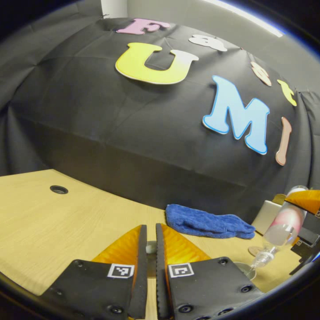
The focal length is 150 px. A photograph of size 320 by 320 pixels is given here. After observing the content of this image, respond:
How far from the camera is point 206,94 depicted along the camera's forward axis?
51.7 centimetres

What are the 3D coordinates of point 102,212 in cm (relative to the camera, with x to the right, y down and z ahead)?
(-14.4, 15.2, 31.9)

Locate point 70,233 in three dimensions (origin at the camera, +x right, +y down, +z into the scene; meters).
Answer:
(-0.152, 0.145, 0.179)

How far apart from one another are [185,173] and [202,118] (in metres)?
0.253

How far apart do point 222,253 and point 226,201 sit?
11.99 inches

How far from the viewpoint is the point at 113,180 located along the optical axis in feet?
1.595

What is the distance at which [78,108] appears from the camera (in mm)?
435

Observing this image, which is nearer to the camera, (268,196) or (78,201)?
(78,201)

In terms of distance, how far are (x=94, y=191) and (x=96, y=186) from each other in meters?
0.042

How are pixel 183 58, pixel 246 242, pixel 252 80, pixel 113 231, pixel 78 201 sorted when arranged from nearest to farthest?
pixel 113 231, pixel 78 201, pixel 246 242, pixel 183 58, pixel 252 80

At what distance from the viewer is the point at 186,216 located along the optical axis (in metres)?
0.429

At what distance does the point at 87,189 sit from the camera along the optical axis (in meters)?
0.433

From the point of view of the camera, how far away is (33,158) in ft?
1.359

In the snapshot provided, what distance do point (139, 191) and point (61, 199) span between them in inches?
10.95

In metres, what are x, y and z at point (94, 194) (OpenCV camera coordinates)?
(-0.212, 0.128, 0.412)

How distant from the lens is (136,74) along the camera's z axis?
1.502ft

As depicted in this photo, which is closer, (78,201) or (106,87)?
(78,201)

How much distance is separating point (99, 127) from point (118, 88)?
0.620 ft

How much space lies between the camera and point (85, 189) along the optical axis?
0.424 meters

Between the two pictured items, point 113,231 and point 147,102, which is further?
point 147,102

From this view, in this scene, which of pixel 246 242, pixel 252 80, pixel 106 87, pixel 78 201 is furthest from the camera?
pixel 252 80

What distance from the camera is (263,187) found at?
55.7 centimetres

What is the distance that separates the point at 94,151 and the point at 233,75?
2.541 feet
